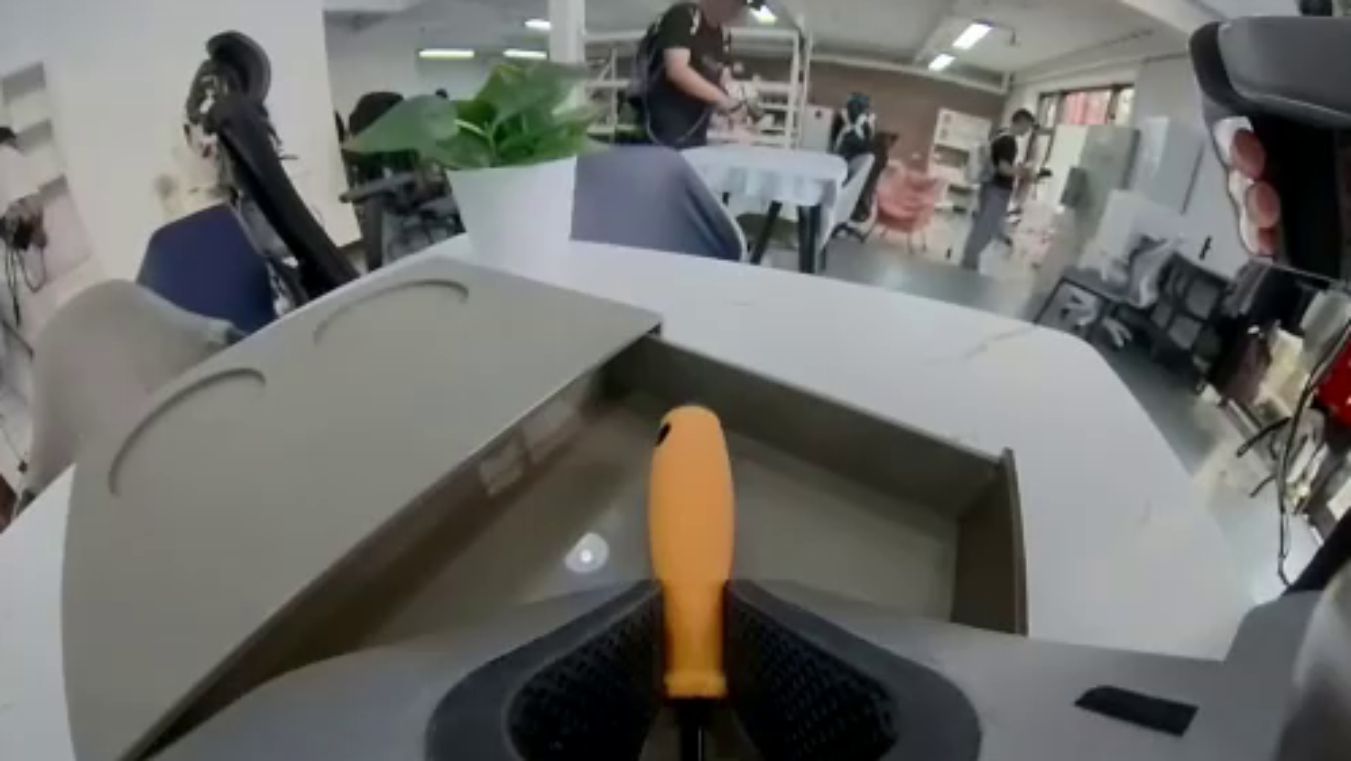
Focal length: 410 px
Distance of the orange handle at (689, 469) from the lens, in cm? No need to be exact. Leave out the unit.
11
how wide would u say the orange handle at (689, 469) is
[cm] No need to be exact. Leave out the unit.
2
